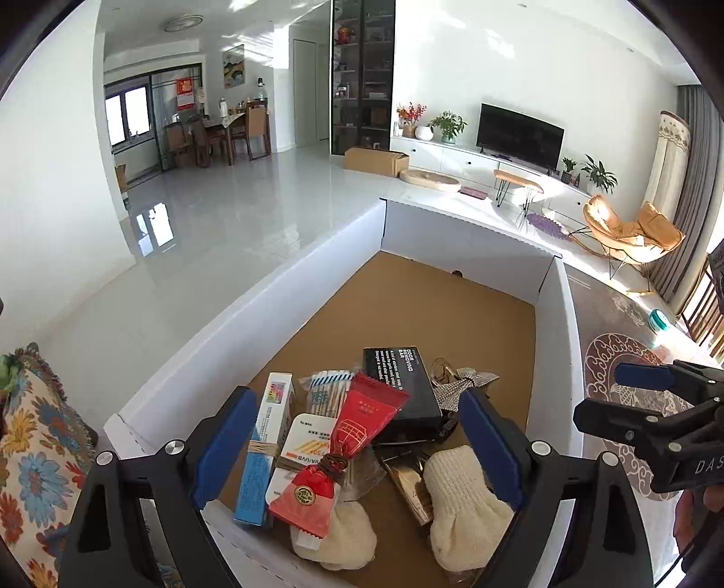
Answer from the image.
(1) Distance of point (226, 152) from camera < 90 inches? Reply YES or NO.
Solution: NO
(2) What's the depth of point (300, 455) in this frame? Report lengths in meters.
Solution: Approx. 0.185 meters
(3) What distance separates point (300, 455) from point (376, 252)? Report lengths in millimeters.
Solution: Approx. 370 millimeters
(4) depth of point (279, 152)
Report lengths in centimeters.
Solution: Approx. 379.6 centimeters
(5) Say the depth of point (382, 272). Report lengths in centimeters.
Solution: Approx. 44.2 centimeters
